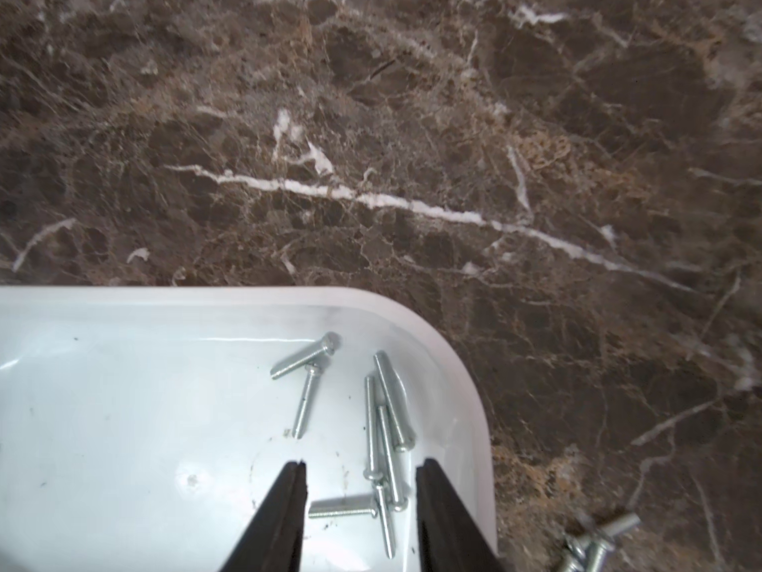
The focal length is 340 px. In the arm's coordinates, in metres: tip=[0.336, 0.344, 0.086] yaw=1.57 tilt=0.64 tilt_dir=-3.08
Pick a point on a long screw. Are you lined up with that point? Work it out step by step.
Long screw: pixel (374, 469)
Spot straight below the gripper: (364, 429)
Error right in the image ≈ 0.004 m
Error up in the image ≈ -0.016 m
Image right, in the arm's axes = (cos(yaw), sin(yaw)) = (cos(1.57), sin(1.57)) = (0.001, 1.000)
Image up, in the arm's axes = (-sin(yaw), cos(yaw)) = (-1.000, 0.001)
Move = error right × image right + error up × image up = 0.004 × (0.001, 1.000) + (-0.016) × (-1.000, 0.001) = (0.016, 0.004) m
New position = tip + move = (0.336, 0.344) + (0.016, 0.004) = (0.352, 0.348) m
Distance to move = √(0.016² + 0.004²) = 0.016 m
Lined up (within 0.02 m)? 0.016 < 0.02, so yes
